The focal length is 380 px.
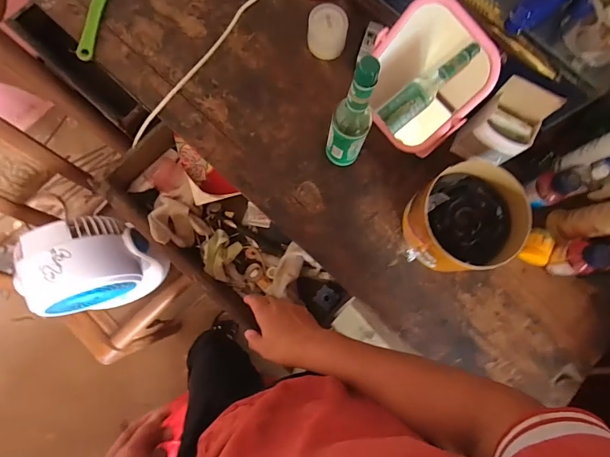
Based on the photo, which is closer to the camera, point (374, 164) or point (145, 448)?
point (145, 448)

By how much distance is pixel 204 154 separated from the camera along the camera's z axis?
0.58 meters

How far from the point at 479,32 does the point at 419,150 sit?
172 mm

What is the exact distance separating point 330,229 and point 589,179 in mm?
364

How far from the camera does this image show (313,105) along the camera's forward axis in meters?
0.59

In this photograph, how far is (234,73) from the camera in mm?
601

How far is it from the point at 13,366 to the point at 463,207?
1.59m

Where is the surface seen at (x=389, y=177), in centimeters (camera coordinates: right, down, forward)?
(13.1, -7.9, 57.4)

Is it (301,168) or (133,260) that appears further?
(133,260)

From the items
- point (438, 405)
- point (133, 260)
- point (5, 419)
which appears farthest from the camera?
point (5, 419)

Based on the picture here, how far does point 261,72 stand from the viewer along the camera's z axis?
602mm

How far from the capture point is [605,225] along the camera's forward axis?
1.532 ft

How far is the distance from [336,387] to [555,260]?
0.36 metres

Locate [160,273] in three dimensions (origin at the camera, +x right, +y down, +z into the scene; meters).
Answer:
(-0.331, 0.104, 0.894)

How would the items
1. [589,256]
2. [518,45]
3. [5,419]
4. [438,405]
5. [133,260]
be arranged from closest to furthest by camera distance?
[438,405] → [589,256] → [518,45] → [133,260] → [5,419]

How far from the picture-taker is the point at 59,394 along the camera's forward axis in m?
1.40

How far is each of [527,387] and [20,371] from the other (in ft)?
5.23

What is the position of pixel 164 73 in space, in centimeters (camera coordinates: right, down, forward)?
(-21.6, -24.0, 60.0)

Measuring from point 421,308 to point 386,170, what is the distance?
216 millimetres

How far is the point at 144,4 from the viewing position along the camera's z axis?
611 mm

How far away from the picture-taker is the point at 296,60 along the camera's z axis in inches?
23.67

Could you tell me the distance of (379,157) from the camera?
57.3 cm

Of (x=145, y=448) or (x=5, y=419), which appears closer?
(x=145, y=448)
